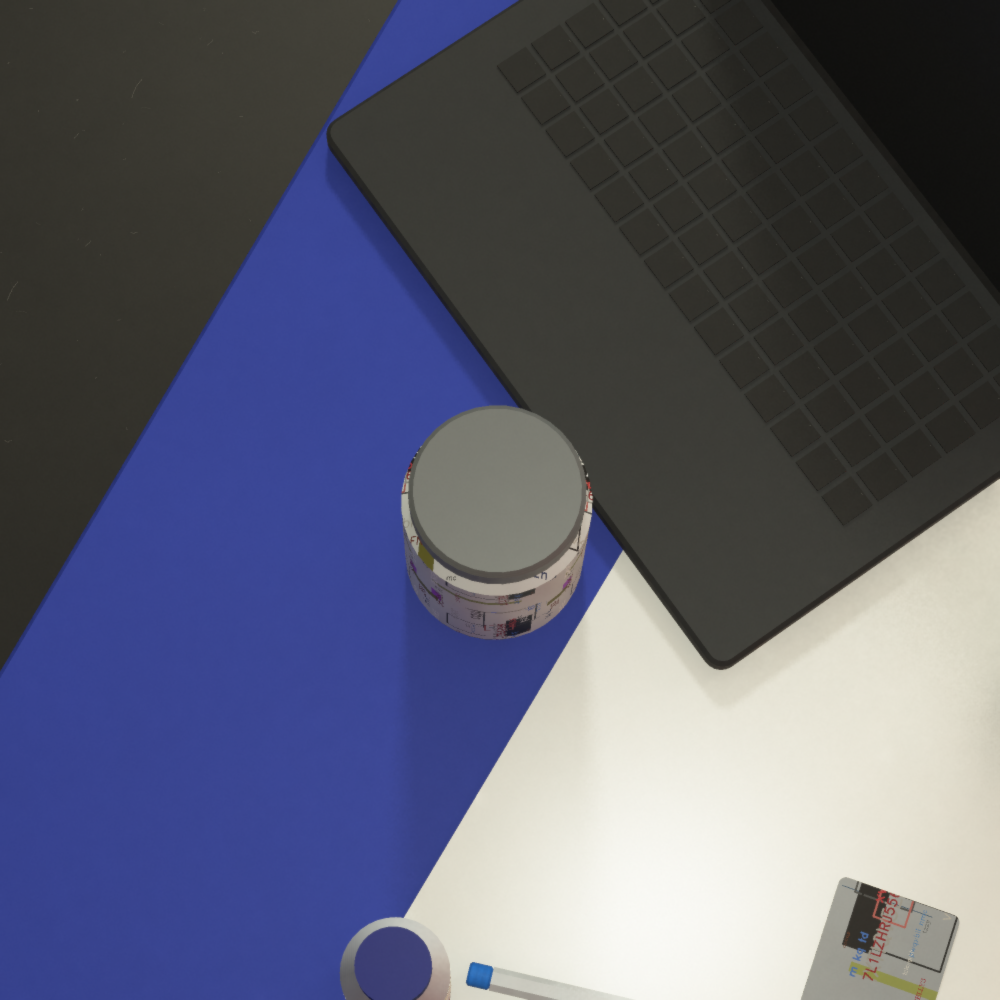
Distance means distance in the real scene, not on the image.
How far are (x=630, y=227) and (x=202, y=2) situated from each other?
1.017 meters

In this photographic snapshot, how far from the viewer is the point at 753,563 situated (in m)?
1.239

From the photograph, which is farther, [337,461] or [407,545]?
[337,461]

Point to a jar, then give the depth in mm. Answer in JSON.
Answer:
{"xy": [495, 521], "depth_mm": 1137}

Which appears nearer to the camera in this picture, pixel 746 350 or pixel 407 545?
pixel 407 545

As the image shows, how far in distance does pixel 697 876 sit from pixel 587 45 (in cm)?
38.0

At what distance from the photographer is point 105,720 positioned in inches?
48.51

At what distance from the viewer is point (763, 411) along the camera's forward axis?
1.255 meters

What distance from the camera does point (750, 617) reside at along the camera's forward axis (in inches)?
48.54

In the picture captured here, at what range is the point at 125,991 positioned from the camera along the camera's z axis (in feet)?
3.949

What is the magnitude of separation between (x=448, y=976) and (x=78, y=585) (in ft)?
0.831

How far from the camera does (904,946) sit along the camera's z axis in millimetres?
1210

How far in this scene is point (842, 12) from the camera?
1245 mm

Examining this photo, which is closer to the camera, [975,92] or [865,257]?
[975,92]

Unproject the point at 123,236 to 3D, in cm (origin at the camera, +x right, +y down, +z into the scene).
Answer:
(-28.7, -20.1, 216.5)

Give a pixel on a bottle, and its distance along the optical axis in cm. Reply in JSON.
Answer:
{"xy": [395, 963], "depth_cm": 109.7}

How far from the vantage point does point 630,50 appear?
129.7 cm

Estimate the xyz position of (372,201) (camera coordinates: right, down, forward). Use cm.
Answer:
(-5.7, -13.4, 127.9)

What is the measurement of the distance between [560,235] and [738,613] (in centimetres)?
18.9
